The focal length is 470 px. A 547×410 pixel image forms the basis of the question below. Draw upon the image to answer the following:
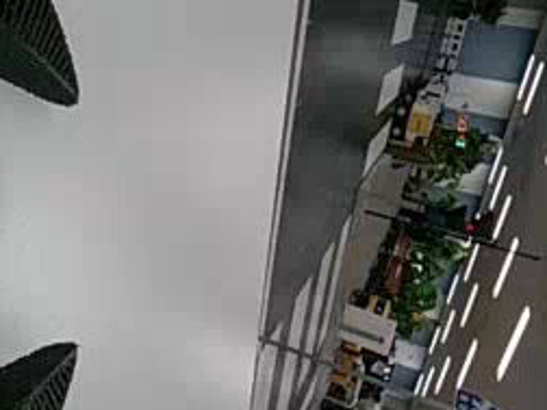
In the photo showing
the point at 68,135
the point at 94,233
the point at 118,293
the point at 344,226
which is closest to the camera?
the point at 68,135

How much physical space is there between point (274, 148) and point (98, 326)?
27.6cm

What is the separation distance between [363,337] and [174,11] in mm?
7623

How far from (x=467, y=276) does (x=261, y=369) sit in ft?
25.856

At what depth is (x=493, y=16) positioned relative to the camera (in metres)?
10.862

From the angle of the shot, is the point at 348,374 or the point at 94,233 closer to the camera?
the point at 94,233

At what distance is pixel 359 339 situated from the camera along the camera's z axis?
292.51 inches

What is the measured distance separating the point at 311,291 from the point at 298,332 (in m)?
0.479

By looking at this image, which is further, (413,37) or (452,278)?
(452,278)

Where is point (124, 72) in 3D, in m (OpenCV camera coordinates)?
(-0.078, -0.069, 0.247)

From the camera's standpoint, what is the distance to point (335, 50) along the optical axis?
3637 millimetres

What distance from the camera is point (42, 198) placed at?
0.214 meters

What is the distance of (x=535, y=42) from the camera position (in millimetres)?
10603

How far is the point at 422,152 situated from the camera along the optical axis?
7.922 m

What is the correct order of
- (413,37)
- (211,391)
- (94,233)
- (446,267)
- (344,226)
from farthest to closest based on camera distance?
(446,267) > (413,37) > (344,226) > (211,391) > (94,233)

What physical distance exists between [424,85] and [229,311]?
385.21 inches

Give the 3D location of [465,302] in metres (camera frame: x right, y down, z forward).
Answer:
(4.241, 2.168, 10.359)

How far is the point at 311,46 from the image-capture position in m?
3.103

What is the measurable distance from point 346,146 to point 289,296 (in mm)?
1669

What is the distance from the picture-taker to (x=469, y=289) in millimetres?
10206

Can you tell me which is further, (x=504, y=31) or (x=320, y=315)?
(x=504, y=31)

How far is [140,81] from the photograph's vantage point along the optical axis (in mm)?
261

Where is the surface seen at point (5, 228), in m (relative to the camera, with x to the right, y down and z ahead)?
(-0.116, 0.010, 0.199)
